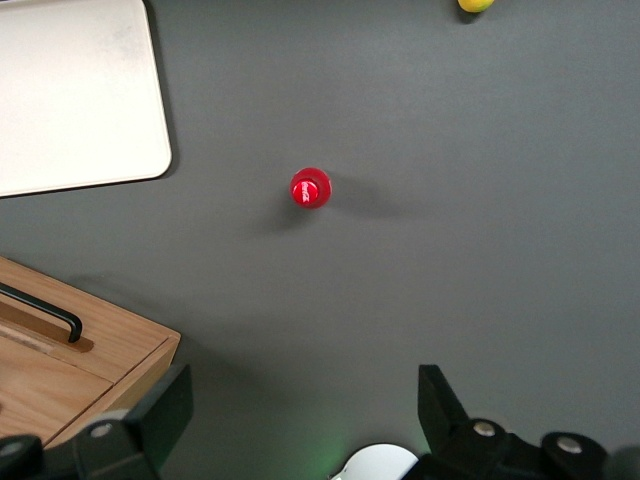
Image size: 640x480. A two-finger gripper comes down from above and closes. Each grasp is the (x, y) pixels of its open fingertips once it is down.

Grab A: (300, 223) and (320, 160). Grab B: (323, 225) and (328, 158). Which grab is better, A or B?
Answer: A

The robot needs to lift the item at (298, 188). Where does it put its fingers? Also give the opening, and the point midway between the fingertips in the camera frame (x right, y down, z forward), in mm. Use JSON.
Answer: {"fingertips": [[296, 170], [322, 211]], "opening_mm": 56, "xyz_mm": [-17, -57, 443]}

